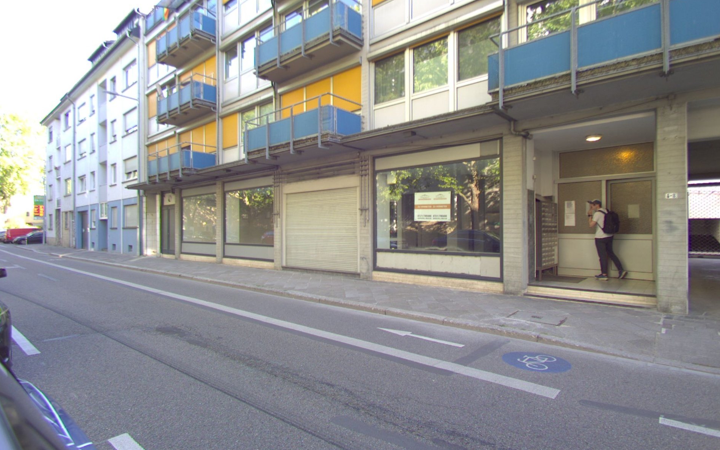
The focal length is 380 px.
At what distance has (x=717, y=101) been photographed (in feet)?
20.6

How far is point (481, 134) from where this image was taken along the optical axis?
27.5ft

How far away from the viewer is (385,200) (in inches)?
425

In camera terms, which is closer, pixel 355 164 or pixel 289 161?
pixel 355 164

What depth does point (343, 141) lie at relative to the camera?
9.74 metres

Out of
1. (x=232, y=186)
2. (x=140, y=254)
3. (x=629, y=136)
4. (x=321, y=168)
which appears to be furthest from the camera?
(x=140, y=254)

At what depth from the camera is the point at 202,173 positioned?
47.9 feet

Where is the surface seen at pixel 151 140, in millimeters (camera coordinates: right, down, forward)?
(-11475, -4523, 20597)

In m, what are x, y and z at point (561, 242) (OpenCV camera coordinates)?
(5.07, 0.43, 9.58)

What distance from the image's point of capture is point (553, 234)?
9643 millimetres

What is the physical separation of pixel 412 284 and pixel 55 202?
40.8 m

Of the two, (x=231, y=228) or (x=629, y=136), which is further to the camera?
(x=231, y=228)

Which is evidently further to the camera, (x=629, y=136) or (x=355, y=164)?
(x=355, y=164)

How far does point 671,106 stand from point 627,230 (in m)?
3.38

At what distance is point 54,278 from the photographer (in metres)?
12.9

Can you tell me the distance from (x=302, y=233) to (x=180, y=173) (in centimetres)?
614

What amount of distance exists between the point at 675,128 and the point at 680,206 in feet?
4.08

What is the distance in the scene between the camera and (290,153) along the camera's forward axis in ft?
35.7

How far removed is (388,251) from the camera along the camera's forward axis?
10.1 meters

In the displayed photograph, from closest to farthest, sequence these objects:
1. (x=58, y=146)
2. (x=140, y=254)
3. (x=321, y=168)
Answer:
(x=321, y=168), (x=140, y=254), (x=58, y=146)

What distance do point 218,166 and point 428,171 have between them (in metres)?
8.03

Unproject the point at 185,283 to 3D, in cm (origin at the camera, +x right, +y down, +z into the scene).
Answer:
(-547, 177, 1180)

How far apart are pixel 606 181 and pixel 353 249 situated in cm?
650
